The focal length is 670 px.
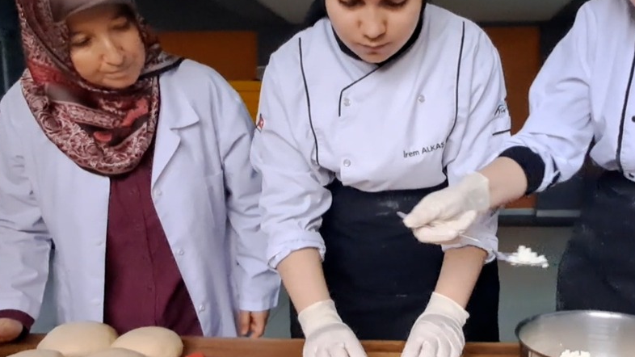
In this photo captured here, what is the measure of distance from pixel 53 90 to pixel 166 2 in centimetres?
668

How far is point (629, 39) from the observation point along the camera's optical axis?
38.2 inches

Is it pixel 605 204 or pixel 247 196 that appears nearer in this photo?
pixel 605 204

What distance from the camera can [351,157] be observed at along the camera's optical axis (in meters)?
1.08

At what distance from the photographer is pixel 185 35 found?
7.98 meters

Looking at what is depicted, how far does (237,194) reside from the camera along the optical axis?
1361mm

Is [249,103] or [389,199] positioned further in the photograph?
[249,103]

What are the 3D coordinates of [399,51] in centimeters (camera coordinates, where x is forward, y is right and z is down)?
(104, 13, -20)

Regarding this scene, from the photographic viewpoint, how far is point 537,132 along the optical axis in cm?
103

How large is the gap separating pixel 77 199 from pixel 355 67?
57cm

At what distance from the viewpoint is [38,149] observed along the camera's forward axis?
4.27ft

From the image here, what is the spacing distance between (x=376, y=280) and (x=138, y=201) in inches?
18.6

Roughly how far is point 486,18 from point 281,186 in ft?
21.5

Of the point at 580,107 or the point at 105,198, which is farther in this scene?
the point at 105,198

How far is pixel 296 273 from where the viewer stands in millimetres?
1046

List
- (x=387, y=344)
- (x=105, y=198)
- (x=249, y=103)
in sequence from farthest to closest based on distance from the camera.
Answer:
(x=249, y=103), (x=105, y=198), (x=387, y=344)

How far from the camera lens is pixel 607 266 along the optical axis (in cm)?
103

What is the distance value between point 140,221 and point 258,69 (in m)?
6.43

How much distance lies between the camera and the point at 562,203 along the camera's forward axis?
22.3 ft

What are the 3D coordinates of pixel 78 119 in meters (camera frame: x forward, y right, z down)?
(1.28, -0.42, -0.10)

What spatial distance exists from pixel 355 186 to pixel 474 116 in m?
0.23

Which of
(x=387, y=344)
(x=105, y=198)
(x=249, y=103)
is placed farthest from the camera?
(x=249, y=103)

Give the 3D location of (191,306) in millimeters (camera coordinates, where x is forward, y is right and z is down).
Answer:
(1324, -237, 246)
